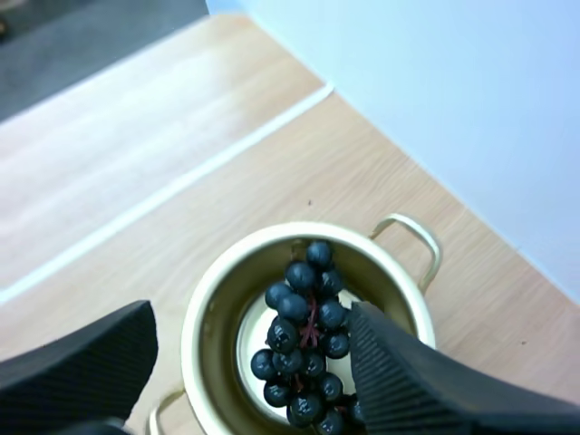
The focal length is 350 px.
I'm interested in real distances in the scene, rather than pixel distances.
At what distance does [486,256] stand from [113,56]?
1761 millimetres

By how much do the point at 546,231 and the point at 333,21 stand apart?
0.273 m

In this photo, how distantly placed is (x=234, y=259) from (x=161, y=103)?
0.895 ft

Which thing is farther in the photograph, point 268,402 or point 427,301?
point 427,301

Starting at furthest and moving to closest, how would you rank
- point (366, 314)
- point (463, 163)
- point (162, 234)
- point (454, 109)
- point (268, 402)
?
point (162, 234) > point (463, 163) > point (454, 109) > point (268, 402) > point (366, 314)

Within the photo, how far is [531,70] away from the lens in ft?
0.704

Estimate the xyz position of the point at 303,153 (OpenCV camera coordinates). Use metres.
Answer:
(0.012, -0.074, 0.386)

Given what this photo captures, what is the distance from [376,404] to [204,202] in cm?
30.7

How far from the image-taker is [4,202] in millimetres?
382

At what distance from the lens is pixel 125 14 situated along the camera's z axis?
168.5 centimetres

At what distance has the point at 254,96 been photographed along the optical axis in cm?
42.8

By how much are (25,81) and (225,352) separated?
5.925 feet

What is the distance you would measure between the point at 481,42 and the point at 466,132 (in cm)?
7.7

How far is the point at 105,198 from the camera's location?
1.236 feet

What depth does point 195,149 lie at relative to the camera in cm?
39.8

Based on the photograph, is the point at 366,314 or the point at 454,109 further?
the point at 454,109

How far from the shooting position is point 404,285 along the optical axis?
24.2 cm

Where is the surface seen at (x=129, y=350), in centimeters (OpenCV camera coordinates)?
(-4.6, 3.6, 9.8)

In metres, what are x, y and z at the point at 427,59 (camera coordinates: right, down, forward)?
(0.108, -0.129, 0.278)

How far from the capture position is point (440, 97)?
0.290m

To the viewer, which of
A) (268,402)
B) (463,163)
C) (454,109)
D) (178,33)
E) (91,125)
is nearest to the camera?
(268,402)

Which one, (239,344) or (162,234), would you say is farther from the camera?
(162,234)

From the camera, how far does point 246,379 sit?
0.282m
